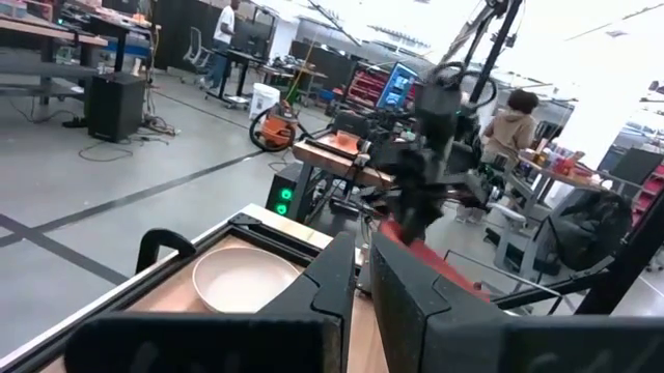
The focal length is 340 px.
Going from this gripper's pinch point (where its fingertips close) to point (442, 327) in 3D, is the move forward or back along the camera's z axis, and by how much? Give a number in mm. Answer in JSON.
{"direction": "back", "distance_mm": 56}

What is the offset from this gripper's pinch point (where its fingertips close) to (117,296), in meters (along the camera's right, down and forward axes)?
(-0.322, 0.137, 0.370)

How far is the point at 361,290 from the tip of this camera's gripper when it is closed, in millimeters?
629

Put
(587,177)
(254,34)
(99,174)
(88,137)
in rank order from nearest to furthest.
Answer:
(99,174)
(88,137)
(587,177)
(254,34)

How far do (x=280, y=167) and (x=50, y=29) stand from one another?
2.341 m

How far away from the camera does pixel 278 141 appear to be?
4.478 metres

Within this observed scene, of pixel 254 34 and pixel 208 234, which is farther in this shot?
pixel 254 34

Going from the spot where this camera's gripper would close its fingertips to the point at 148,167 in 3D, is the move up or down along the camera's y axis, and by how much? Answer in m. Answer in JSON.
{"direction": "up", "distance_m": 0.208}

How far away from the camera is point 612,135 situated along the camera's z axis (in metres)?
4.139

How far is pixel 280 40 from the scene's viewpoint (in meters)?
5.468

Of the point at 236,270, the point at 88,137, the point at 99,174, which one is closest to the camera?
the point at 236,270

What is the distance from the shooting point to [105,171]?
8.498ft

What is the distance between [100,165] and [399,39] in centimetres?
428.9

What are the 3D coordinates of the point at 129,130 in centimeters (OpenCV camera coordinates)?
(-202.5, -58.4, 329.1)

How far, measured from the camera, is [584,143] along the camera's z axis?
4.227 meters

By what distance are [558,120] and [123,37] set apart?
5369 millimetres

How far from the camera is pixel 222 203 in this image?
2.717 m

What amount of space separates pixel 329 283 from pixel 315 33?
5.842m

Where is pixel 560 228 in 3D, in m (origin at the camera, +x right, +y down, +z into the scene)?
(1.426, 0.248, 2.094)

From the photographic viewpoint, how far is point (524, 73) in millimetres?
4707

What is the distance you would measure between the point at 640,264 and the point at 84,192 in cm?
278.8

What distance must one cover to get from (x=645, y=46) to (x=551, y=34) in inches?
39.74

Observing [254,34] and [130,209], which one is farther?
[254,34]

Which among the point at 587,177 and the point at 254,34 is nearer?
the point at 587,177

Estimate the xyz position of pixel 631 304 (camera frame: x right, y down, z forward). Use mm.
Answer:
(2988, 1159, 3341)

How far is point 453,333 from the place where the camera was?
1.97 inches

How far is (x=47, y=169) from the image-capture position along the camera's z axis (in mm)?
2359
